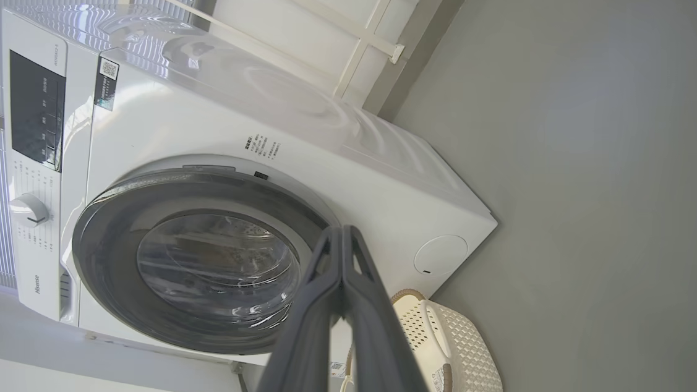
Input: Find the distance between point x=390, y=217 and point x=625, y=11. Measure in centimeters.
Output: 48
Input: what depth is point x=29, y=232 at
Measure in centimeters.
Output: 42
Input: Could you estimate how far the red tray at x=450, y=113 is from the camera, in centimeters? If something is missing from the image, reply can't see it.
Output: can't see it
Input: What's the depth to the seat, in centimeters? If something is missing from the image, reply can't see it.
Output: can't see it
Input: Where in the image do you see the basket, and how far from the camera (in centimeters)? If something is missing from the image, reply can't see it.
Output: x=466, y=353, 42 cm
